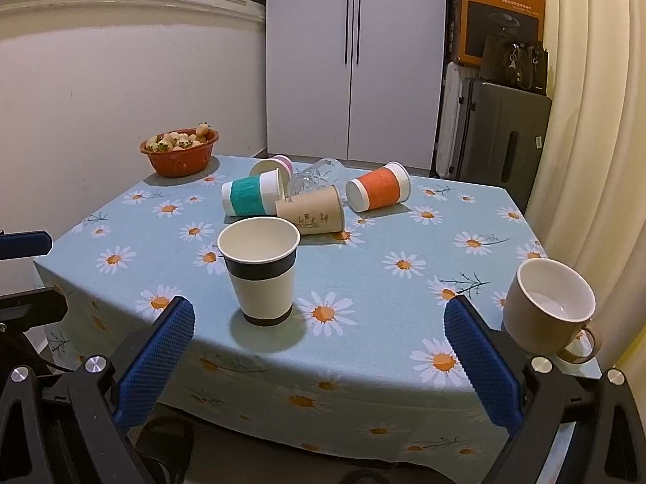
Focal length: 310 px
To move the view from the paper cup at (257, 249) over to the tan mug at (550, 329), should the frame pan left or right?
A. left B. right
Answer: B.
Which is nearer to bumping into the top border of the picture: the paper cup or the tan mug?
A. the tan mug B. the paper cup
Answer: B.
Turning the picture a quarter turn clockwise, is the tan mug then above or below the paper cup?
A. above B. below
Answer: B.
